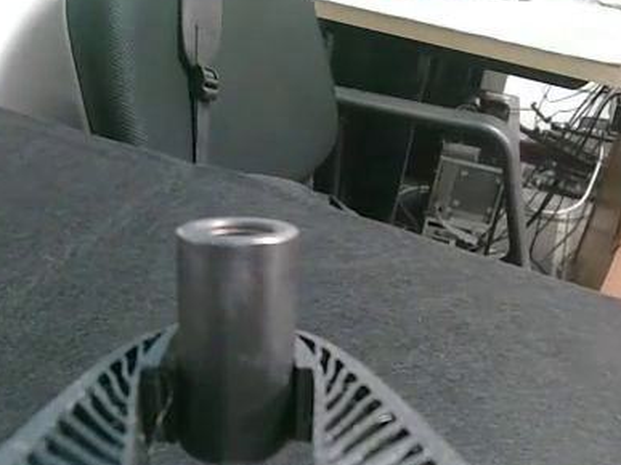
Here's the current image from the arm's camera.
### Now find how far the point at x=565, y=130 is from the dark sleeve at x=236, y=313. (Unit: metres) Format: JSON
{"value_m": 1.803}

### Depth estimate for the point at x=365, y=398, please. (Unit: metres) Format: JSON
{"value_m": 0.113}

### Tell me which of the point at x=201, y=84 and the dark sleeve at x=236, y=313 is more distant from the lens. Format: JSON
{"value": "point at x=201, y=84"}

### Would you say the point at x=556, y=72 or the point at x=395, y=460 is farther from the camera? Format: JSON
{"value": "point at x=556, y=72"}

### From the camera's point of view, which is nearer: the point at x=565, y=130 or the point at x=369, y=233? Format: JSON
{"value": "point at x=369, y=233"}

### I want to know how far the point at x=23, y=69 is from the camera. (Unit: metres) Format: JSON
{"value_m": 0.786}

